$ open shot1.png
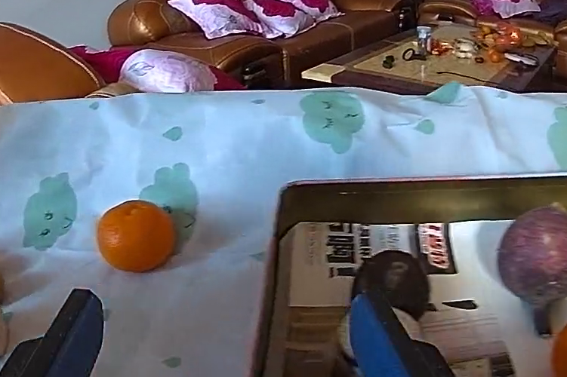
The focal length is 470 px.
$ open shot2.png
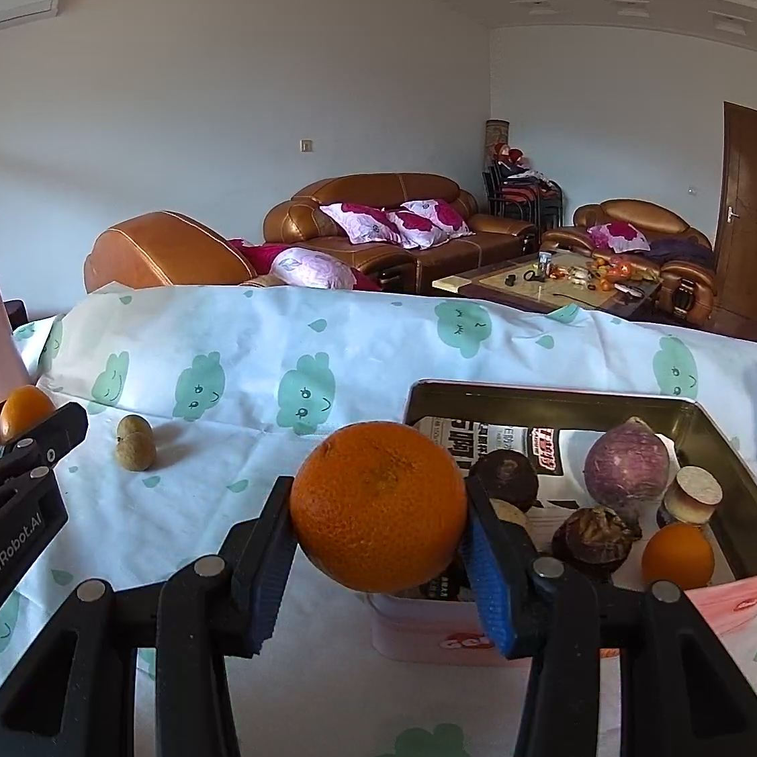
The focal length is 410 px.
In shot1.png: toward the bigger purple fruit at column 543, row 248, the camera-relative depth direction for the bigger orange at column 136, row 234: closer
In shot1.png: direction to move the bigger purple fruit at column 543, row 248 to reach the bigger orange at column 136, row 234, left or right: left
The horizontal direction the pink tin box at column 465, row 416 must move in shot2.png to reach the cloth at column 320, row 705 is left.
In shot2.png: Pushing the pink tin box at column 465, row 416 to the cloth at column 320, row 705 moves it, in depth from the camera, closer
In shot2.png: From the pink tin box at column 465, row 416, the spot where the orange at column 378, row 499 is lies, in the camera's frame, 56 mm to the left, 4 mm down and 167 mm back.
